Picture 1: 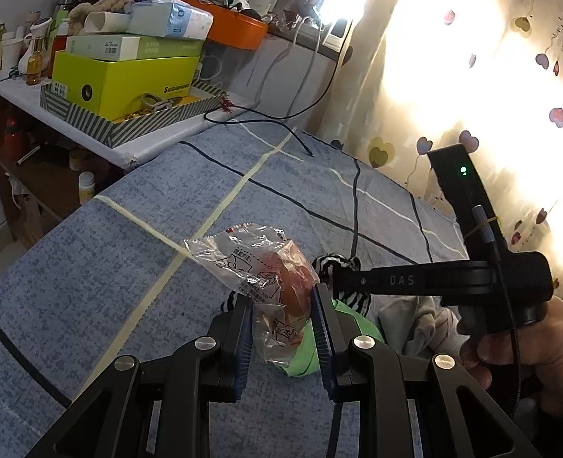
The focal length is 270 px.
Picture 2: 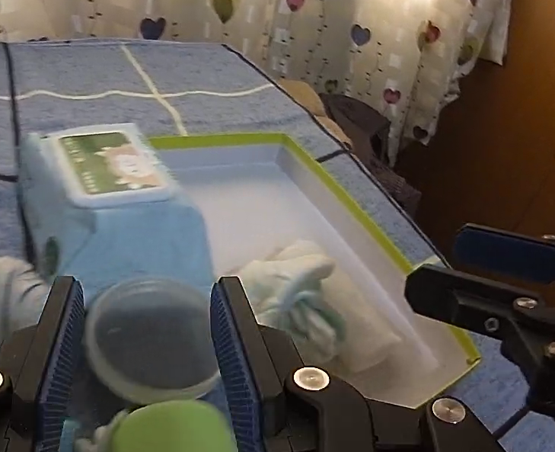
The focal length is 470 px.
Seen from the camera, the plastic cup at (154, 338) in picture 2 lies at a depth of twenty-one centimetres.
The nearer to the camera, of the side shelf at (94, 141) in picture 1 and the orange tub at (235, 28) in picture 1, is the side shelf.
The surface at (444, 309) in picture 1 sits twenty-five centimetres from the camera.
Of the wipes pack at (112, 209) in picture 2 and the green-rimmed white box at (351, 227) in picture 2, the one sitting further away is the green-rimmed white box.
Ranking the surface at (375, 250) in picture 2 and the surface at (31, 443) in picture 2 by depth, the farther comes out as the surface at (375, 250) in picture 2.
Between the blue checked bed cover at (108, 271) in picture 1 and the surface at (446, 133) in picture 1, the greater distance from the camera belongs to the surface at (446, 133) in picture 1.
